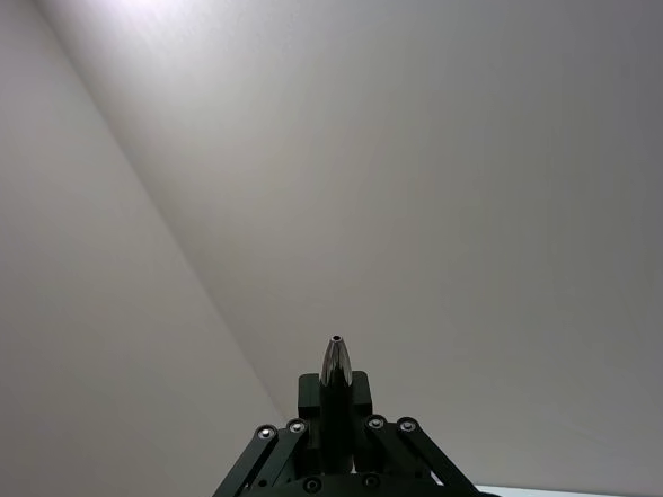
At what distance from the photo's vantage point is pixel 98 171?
78.0 centimetres

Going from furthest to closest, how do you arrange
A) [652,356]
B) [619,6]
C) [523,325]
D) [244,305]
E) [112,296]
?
[244,305], [112,296], [523,325], [652,356], [619,6]

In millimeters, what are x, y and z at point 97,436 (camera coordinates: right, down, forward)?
(-360, 290, 669)

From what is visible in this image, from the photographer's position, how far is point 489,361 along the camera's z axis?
551mm

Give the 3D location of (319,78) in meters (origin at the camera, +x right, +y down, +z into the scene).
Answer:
(-0.015, -0.213, 0.556)

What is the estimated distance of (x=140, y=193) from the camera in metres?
0.817

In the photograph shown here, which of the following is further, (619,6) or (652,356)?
(652,356)

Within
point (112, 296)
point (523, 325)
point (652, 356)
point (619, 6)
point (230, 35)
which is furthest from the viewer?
point (112, 296)

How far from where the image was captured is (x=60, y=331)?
2.218ft

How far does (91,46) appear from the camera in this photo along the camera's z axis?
0.798 meters

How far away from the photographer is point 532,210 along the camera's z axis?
1.494ft

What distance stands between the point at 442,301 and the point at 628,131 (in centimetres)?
28.1

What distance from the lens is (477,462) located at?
0.618 metres

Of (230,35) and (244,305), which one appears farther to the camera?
(244,305)

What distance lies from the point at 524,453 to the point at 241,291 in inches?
21.49

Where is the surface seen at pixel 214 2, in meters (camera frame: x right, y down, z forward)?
(-0.158, -0.332, 0.595)

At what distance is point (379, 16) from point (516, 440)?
1.748ft

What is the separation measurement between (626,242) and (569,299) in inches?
3.20

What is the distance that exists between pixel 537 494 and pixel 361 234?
40.4 centimetres

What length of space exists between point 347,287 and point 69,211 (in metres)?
0.482

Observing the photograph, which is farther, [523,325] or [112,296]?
[112,296]

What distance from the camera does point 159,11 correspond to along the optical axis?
0.663 metres

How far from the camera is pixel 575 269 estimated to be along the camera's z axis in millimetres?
444
